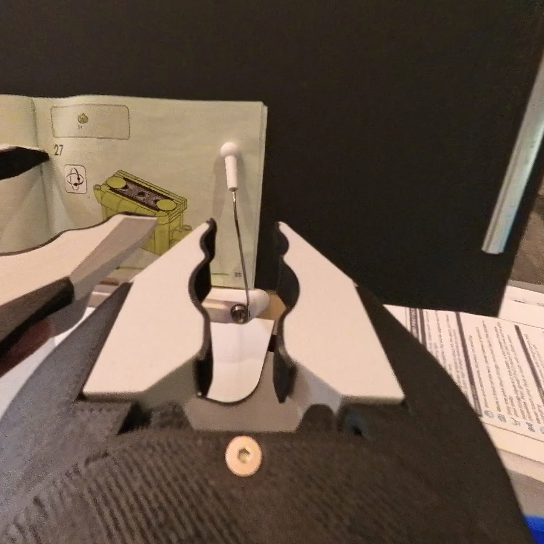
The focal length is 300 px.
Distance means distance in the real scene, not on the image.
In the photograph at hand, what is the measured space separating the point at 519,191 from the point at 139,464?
184mm

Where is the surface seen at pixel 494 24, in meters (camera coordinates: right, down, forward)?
(0.091, -0.103, 0.124)

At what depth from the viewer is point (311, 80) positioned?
5.18 inches

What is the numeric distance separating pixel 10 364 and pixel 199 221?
0.332 ft

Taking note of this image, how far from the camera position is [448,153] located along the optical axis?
143 mm

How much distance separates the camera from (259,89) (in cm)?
13.5

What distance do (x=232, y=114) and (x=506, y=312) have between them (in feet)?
1.254

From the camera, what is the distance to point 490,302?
0.170m

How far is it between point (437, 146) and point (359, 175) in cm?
3.6

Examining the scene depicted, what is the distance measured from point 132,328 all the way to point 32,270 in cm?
6.0

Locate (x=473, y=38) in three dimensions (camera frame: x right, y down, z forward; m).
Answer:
(0.084, -0.099, 0.126)

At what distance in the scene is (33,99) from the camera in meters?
0.146

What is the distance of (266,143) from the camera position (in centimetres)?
14.4

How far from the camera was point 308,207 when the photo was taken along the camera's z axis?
15.4cm

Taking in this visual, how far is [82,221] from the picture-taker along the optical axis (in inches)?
6.53

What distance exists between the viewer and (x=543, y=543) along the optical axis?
15.7cm

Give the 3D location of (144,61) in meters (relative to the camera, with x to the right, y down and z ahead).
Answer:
(-0.064, -0.105, 0.135)
